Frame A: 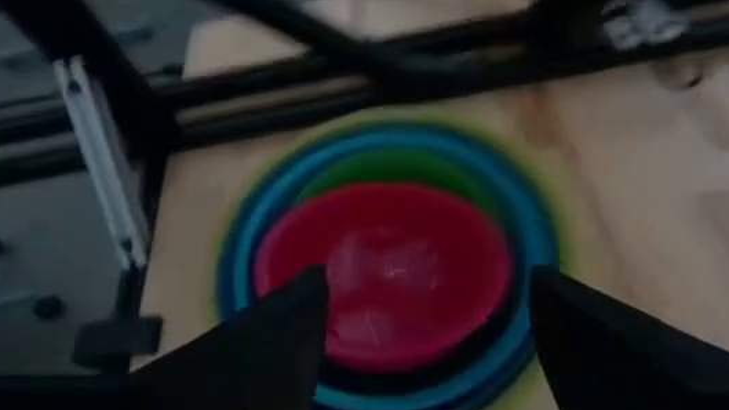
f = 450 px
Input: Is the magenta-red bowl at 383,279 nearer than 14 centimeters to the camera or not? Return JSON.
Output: {"value": false}
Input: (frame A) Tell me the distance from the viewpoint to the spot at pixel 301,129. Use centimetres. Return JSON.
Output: {"value_cm": 39.3}
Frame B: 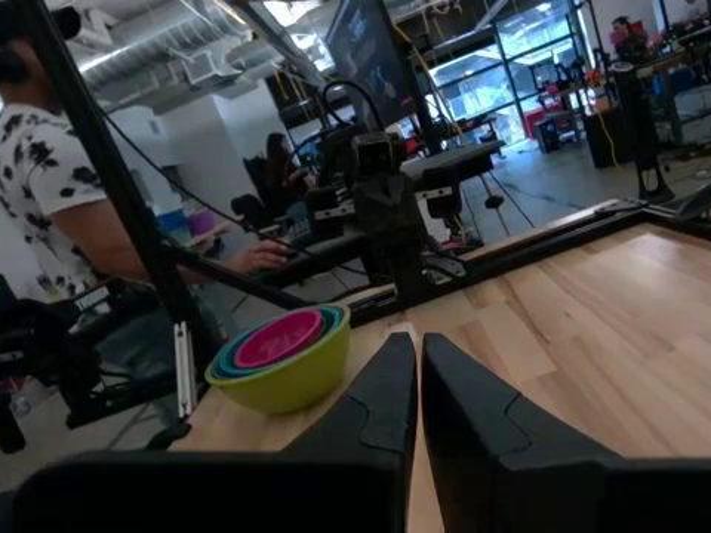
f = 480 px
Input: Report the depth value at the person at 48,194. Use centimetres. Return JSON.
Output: {"value_cm": 90.4}
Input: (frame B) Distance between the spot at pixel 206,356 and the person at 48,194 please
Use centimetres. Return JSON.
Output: {"value_cm": 44.1}
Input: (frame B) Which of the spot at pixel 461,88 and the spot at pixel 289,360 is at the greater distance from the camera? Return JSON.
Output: {"value": "spot at pixel 461,88"}
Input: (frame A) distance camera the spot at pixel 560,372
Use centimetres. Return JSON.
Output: {"value_cm": 8.7}
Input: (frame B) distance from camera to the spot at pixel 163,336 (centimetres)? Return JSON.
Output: {"value_cm": 87.0}
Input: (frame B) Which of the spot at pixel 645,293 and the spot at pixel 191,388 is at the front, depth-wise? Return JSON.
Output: {"value": "spot at pixel 645,293"}
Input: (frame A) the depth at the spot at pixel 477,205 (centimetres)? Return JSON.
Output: {"value_cm": 22.7}
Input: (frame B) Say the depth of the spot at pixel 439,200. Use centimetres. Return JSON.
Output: {"value_cm": 60.1}
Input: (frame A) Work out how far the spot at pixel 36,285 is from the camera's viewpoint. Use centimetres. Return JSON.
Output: {"value_cm": 138.0}
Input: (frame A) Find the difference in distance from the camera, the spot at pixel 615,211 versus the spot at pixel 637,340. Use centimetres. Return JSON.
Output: {"value_cm": 22.5}
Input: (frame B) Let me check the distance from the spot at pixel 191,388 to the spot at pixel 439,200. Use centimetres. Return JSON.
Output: {"value_cm": 46.2}
